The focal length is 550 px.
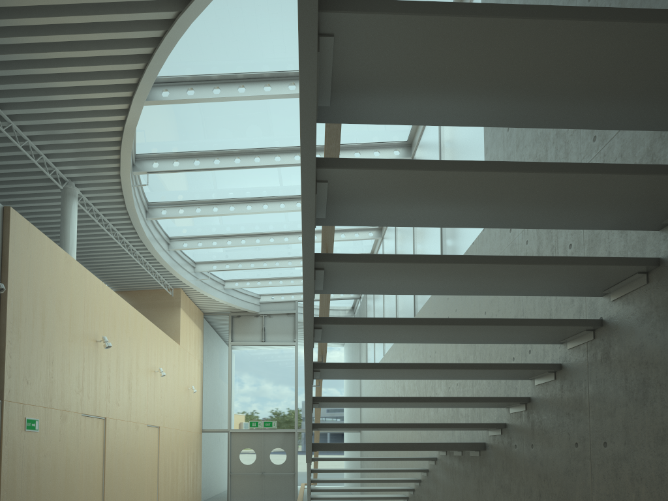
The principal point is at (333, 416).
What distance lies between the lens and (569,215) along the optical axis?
2272 mm

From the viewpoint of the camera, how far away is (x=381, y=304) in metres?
12.0

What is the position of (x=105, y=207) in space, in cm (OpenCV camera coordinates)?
(-358, -328, 868)

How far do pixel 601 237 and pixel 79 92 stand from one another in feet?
18.4

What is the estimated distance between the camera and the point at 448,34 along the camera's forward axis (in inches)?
58.8

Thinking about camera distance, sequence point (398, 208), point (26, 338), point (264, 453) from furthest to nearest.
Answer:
point (264, 453)
point (26, 338)
point (398, 208)

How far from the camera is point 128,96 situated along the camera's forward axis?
6.09 m

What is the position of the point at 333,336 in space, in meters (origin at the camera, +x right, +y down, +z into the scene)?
(0.00, -0.45, 3.14)

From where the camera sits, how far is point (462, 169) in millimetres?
1908

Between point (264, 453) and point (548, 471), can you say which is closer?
point (548, 471)

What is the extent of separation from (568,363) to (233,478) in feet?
46.0

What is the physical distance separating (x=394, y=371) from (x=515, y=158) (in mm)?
2046

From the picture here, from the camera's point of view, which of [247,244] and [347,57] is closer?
[347,57]

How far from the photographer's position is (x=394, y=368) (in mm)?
3329

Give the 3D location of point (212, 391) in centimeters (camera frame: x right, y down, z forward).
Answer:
(-361, -76, 1653)

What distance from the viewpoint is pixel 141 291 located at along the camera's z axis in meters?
13.6

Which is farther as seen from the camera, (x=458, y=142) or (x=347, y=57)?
(x=458, y=142)

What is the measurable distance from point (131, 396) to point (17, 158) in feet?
13.4

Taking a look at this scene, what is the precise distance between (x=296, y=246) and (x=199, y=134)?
5044mm

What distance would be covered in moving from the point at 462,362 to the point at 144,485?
735 cm

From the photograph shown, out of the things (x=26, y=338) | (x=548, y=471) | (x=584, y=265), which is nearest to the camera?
(x=584, y=265)

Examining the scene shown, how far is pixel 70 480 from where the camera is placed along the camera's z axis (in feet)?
24.1

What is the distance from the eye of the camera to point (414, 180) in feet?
6.47
